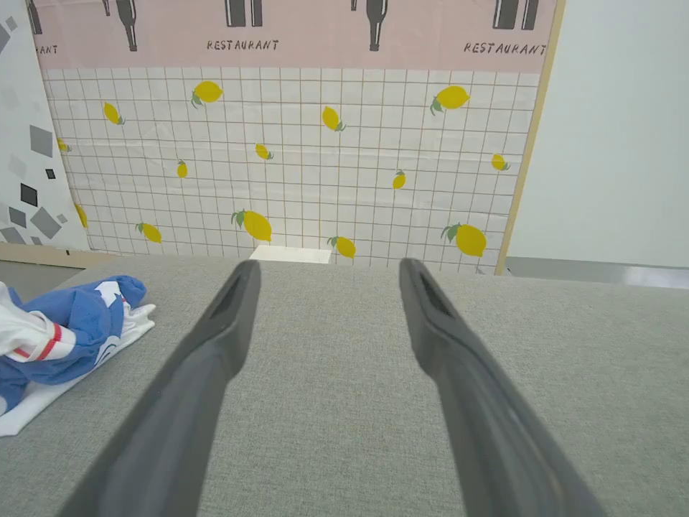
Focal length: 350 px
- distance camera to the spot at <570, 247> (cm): 115.4
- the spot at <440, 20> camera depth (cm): 74.6
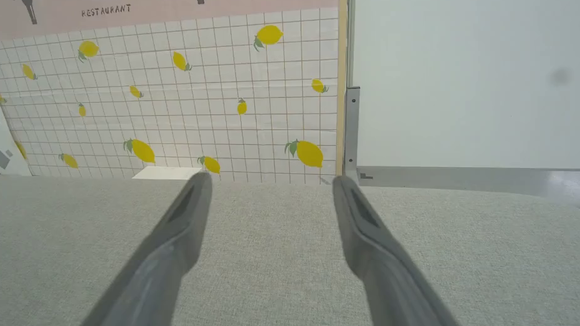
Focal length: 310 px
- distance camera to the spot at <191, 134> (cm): 100.2
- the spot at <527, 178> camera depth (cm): 110.5
